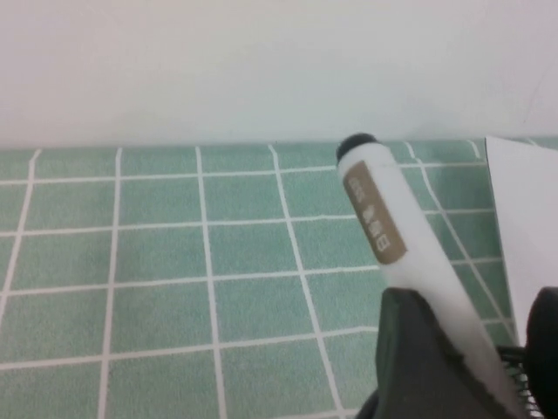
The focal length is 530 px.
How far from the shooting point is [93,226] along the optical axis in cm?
28.6

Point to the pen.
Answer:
[374, 219]

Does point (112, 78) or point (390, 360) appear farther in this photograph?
point (112, 78)

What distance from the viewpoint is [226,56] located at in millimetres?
309

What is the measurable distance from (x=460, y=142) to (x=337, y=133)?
88 millimetres

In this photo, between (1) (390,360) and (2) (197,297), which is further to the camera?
(2) (197,297)

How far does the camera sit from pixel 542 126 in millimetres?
384

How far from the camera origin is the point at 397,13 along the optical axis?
0.306m

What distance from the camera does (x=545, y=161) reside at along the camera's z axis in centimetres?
32.4

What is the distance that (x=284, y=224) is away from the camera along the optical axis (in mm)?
300

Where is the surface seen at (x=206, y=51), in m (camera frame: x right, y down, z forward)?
(-0.039, -0.095, 0.306)

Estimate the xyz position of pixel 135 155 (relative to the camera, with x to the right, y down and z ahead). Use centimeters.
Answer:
(-8.8, -3.8, 33.6)

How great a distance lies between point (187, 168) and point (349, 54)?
0.397 ft

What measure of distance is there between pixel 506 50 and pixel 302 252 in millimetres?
186

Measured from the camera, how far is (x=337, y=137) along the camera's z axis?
0.363 metres

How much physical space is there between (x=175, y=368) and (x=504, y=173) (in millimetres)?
214

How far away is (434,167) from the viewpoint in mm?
348
